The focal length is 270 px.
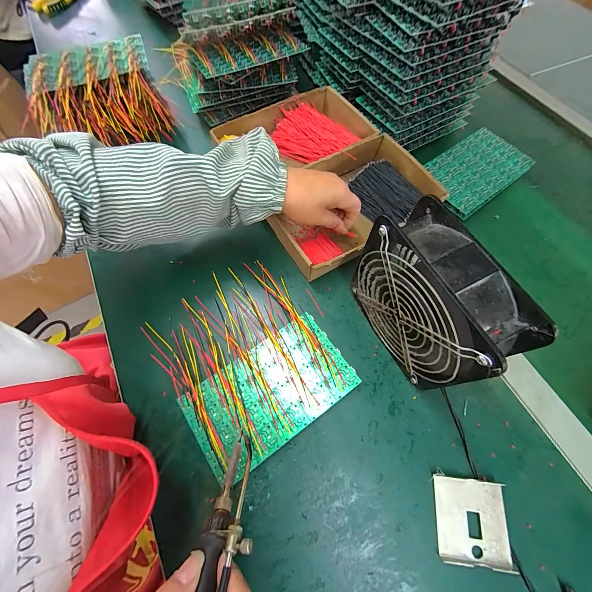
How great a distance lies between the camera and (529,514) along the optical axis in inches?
10.50

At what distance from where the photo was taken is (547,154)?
496 millimetres

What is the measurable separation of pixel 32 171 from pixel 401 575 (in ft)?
1.585

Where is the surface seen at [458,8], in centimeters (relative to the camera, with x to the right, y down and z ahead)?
(18.8, -33.3, 31.3)

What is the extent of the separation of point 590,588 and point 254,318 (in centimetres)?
41.0

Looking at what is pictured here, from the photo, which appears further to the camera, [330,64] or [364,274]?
[330,64]

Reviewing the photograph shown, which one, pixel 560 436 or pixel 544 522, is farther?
pixel 560 436

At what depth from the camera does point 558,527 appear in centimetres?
26.3

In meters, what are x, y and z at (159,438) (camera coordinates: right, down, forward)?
(-0.148, 0.156, 0.295)

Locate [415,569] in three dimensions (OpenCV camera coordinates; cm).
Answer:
(11.1, 25.3, 25.1)

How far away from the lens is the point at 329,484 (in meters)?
0.276

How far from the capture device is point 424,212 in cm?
24.6

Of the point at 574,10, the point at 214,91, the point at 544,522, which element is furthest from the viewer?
the point at 574,10

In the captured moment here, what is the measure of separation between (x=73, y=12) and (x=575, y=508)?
4.354 feet

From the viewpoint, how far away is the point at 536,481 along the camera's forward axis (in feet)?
0.909

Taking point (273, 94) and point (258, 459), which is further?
point (273, 94)

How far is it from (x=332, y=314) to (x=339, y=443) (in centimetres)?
14.6

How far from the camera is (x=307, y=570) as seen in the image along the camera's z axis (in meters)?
0.250

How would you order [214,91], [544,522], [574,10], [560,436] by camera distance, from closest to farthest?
1. [544,522]
2. [560,436]
3. [214,91]
4. [574,10]

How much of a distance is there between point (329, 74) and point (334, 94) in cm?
6.5

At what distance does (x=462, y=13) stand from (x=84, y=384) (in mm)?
565

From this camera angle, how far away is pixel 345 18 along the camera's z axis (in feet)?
1.346

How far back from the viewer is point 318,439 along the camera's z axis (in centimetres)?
29.3
